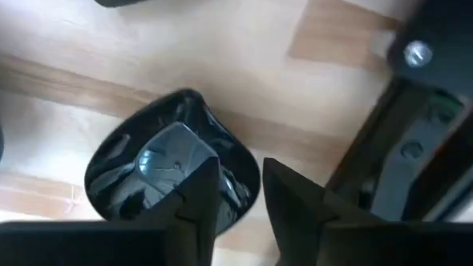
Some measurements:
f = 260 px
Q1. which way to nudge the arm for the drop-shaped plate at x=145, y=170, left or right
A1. left

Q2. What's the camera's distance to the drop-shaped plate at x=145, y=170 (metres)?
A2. 0.125

